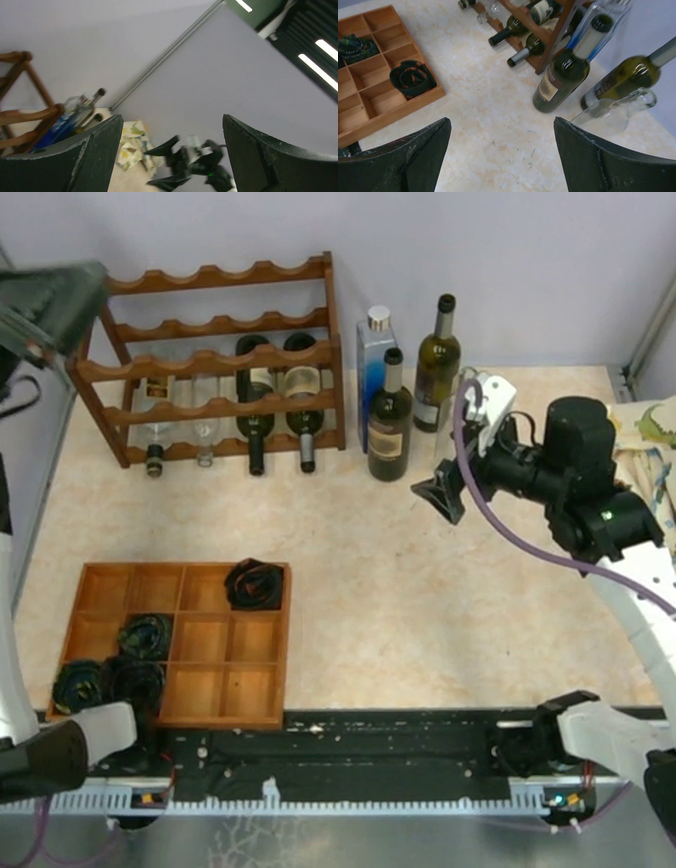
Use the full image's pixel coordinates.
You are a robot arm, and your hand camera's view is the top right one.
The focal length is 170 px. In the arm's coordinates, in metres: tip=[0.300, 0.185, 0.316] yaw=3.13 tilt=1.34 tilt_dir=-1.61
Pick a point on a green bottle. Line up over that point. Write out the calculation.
Green bottle: at (623, 78)
Where the gripper would land: (489, 162)
Gap right in the image ~ 0.259 m
Gap up in the image ~ 0.142 m
Image right, in the arm's axes = (cos(yaw), sin(yaw)) = (cos(3.13), sin(3.13)) = (-1.000, 0.012)
Image up, in the arm's axes = (-sin(yaw), cos(yaw)) = (-0.012, -1.000)
Move = gap right * image right + gap up * image up = 0.259 * (-1.000, 0.012) + 0.142 * (-0.012, -1.000) = (-0.261, -0.139) m
New position = tip + move = (0.300, 0.185) + (-0.261, -0.139) = (0.039, 0.046) m
Length of the move = sqrt((-0.261)**2 + (-0.139)**2) = 0.296 m
Lined up before the move (within 0.02 m)? 0.296 >= 0.02, so no
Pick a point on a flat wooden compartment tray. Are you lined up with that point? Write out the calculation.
Flat wooden compartment tray: at (382, 84)
Where the gripper would land: (489, 162)
Gap right in the image ~ -0.277 m
Gap up in the image ~ 0.175 m
Image right, in the arm's axes = (cos(yaw), sin(yaw)) = (cos(3.13), sin(3.13)) = (-1.000, 0.012)
Image up, in the arm's axes = (-sin(yaw), cos(yaw)) = (-0.012, -1.000)
Move = gap right * image right + gap up * image up = -0.277 * (-1.000, 0.012) + 0.175 * (-0.012, -1.000) = (0.275, -0.178) m
New position = tip + move = (0.300, 0.185) + (0.275, -0.178) = (0.575, 0.007) m
Length of the move = sqrt(0.275**2 + (-0.178)**2) = 0.328 m
Lined up (within 0.02 m)? 0.328 >= 0.02, so no
